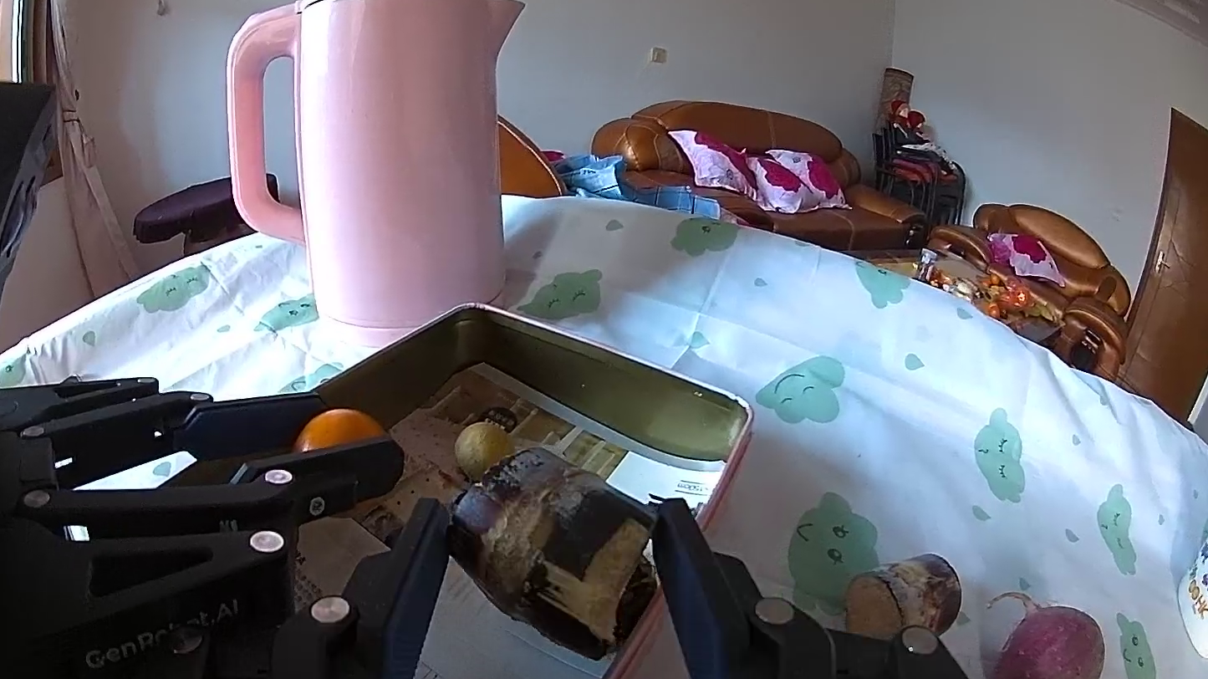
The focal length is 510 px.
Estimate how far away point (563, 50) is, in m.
2.218
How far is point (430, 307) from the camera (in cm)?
31.0
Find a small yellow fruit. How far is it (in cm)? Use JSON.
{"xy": [483, 442], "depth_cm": 20.6}
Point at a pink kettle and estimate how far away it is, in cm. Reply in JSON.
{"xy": [400, 231], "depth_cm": 28.5}
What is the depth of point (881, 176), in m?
3.114
